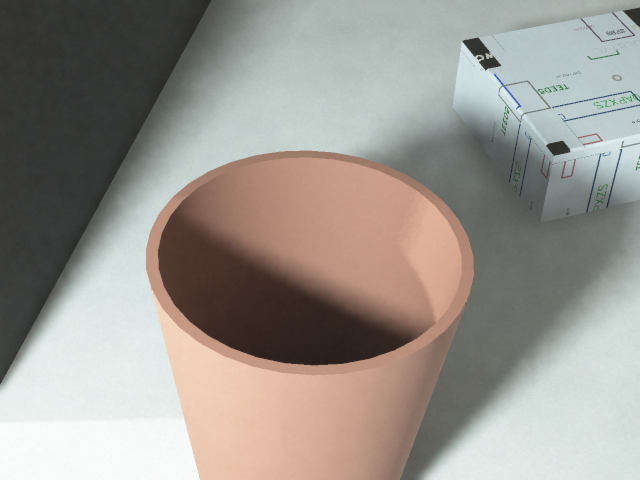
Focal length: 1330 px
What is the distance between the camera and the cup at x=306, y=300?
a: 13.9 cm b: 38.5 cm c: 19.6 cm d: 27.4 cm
b: 38.5 cm
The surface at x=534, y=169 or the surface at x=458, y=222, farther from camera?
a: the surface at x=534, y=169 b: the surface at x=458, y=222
a: the surface at x=534, y=169
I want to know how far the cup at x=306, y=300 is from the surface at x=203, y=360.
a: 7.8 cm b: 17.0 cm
a: 7.8 cm
